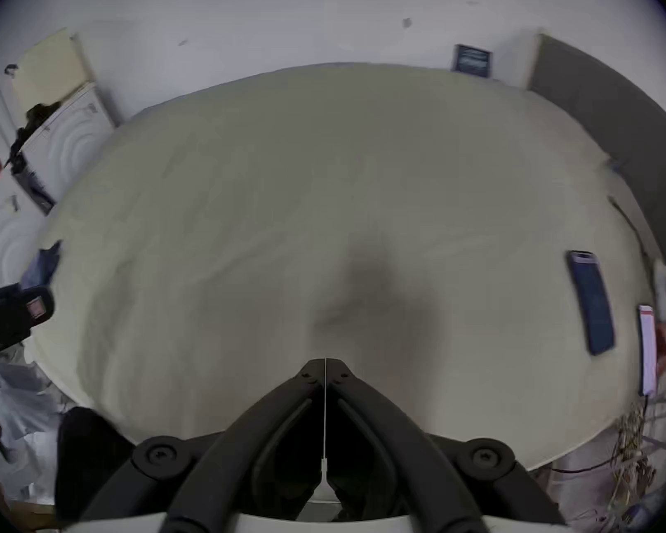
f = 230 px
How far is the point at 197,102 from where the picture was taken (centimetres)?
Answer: ~60.0 centimetres.
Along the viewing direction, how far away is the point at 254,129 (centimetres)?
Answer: ~39.5 centimetres.
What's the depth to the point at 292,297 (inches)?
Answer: ~8.8 inches.
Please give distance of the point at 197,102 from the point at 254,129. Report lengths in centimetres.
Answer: ~48.9 centimetres.
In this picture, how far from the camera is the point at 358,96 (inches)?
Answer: ~17.6 inches.
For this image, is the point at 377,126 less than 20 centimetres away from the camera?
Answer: Nope.
